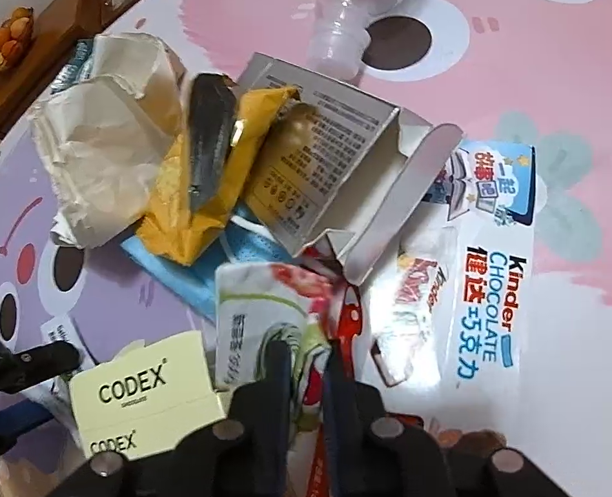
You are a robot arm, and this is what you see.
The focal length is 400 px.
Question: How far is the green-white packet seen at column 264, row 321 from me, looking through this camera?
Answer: 13.1 cm

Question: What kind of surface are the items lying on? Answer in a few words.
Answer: A colourful surface with cartoon faces

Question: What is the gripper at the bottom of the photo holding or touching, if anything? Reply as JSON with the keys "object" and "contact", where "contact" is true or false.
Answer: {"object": "crumpled white packet with green and red printing", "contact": true}

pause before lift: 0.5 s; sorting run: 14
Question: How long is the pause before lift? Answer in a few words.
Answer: 0.5 s

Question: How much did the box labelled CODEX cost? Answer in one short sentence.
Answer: I can't tell its price from the photo.

